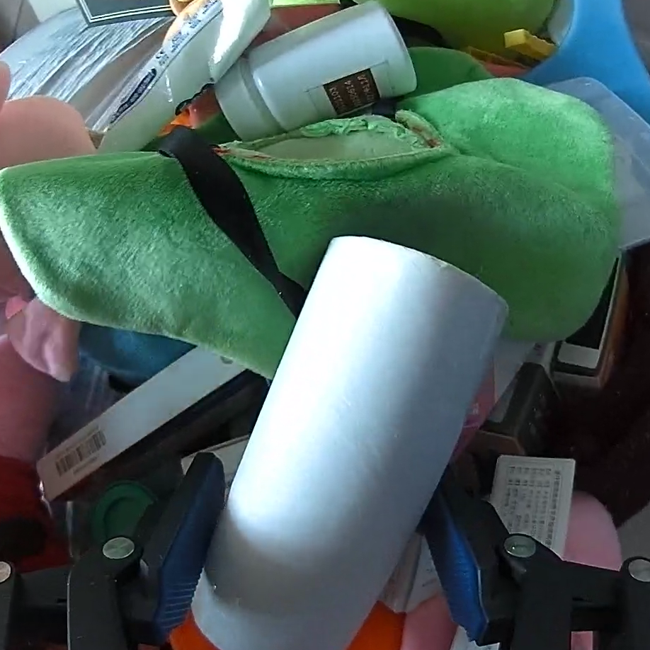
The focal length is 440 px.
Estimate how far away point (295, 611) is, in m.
0.085
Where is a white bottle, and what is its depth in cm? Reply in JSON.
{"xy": [349, 60], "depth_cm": 14.3}
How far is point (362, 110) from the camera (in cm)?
15.5
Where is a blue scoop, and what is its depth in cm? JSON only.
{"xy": [597, 47], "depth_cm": 15.9}
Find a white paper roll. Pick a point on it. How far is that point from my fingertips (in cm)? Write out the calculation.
Where the fingertips would meet: at (327, 457), depth ≈ 12.9 cm
White paper roll: at (389, 351), depth ≈ 8.4 cm
Forward = object depth − fingertip depth = 8.4 − 12.9 = -4.5 cm
Right of the fingertips ≈ 1.2 cm
Down from the fingertips ≈ -3.4 cm
Distance = √(forward² + right² + down²) = √((-4.5)² + 1.2² + (-3.4)²) = 5.8 cm
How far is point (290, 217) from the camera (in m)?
0.105
